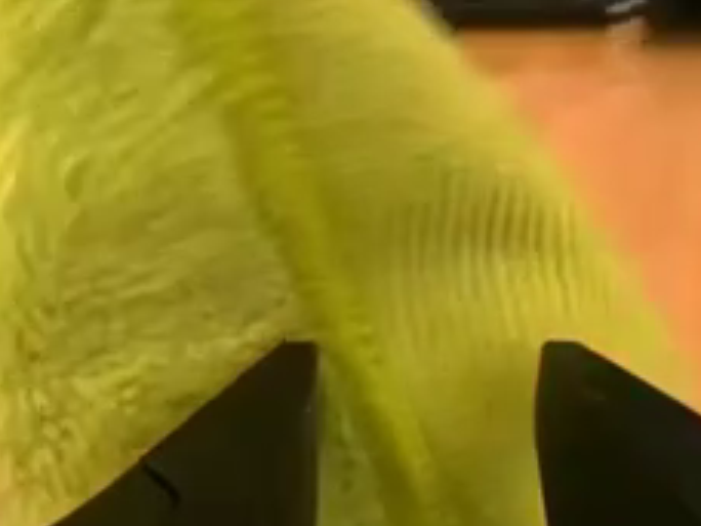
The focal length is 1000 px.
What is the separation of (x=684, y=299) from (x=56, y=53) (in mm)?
384

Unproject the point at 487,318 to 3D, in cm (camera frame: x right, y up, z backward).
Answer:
(1.6, -0.6, -11.6)

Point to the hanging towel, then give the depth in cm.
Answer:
(182,152), 10.5 cm

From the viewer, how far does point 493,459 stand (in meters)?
0.12

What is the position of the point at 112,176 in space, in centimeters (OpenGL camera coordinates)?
(-2.5, 0.9, -10.5)

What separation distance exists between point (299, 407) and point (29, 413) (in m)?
0.04

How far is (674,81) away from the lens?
1.849ft

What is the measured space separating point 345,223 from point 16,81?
38mm

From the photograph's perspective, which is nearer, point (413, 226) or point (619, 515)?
point (619, 515)

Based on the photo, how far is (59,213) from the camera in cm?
10.6

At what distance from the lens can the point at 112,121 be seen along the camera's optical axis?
104 mm

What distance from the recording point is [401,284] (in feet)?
0.37

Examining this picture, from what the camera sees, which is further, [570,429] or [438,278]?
[438,278]

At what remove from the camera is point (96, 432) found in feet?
0.36

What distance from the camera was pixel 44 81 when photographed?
103 mm

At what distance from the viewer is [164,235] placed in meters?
0.11

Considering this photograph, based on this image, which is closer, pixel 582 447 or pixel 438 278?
pixel 582 447
